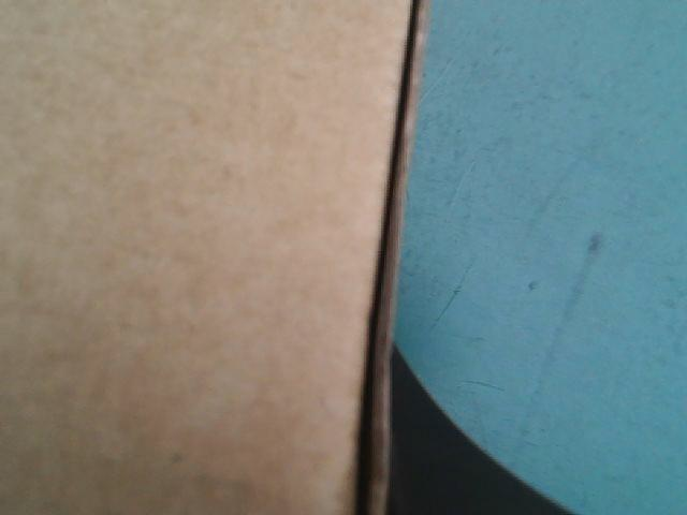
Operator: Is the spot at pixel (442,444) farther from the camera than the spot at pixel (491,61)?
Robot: No.
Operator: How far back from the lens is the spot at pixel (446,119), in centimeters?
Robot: 26.7 centimeters.
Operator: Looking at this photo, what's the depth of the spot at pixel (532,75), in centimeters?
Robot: 26.7 centimeters.
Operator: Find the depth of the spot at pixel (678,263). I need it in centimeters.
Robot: 25.8 centimeters.
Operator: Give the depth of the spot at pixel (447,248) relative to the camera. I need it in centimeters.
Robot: 26.3 centimeters.
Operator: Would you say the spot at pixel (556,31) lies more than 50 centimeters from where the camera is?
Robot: No.
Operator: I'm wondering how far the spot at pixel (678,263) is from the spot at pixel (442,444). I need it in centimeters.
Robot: 23.4 centimeters.
